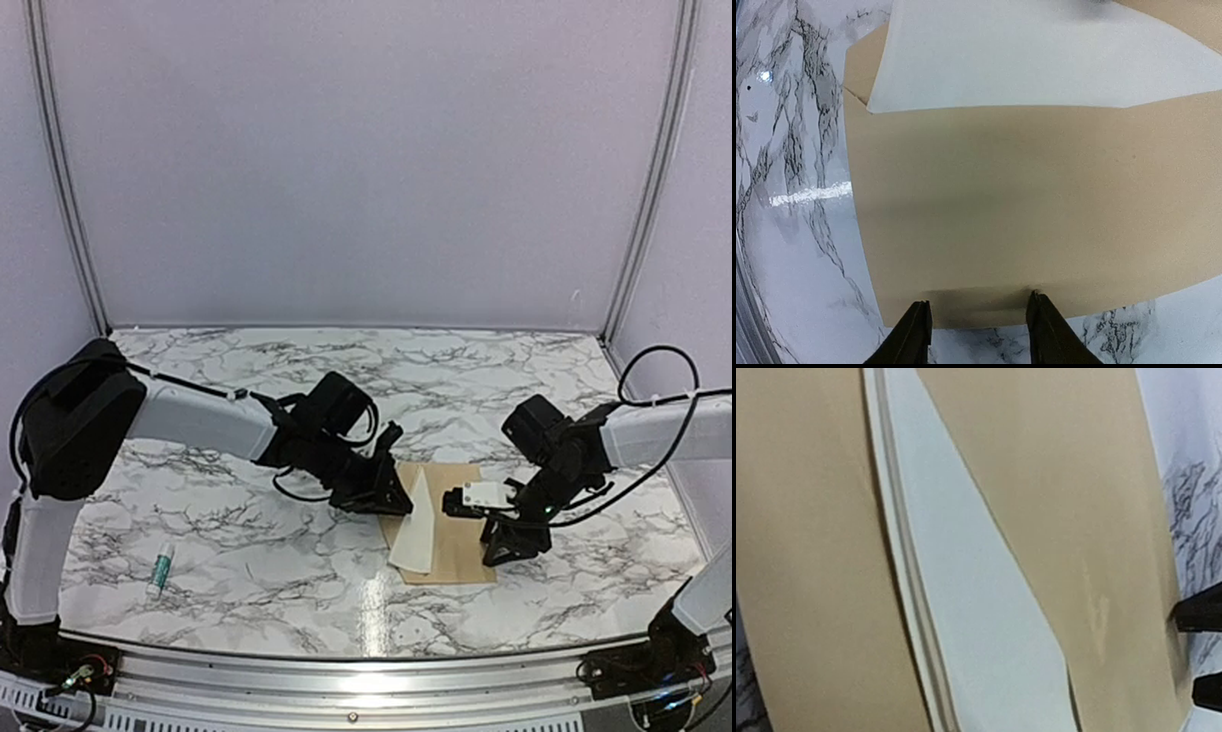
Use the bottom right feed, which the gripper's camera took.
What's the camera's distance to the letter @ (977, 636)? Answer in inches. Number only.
4.3

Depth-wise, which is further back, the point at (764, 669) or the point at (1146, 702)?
point at (1146, 702)

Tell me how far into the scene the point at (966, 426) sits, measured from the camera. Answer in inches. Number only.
4.0

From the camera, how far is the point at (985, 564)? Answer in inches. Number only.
4.3

